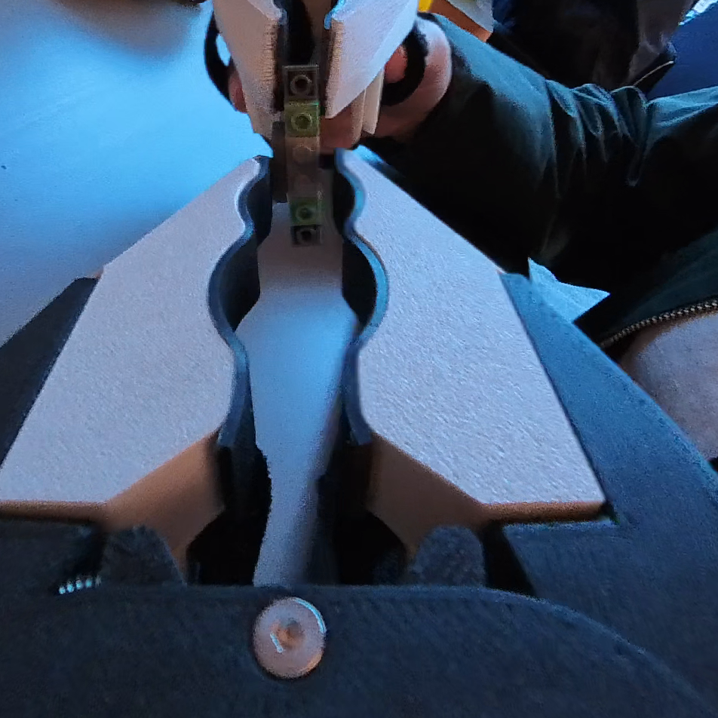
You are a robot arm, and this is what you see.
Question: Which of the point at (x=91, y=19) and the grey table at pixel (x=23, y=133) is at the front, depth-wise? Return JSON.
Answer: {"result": "grey table at pixel (x=23, y=133)"}

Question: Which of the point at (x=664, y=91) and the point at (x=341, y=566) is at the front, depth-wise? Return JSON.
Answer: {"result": "point at (x=341, y=566)"}

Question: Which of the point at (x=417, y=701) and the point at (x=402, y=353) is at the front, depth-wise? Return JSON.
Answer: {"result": "point at (x=417, y=701)"}

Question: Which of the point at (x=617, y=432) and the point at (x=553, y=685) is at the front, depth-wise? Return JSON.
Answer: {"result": "point at (x=553, y=685)"}

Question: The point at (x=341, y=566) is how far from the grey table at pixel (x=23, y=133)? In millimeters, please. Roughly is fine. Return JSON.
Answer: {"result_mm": 205}

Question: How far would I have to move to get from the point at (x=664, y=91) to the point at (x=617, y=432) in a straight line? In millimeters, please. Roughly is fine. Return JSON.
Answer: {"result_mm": 1395}

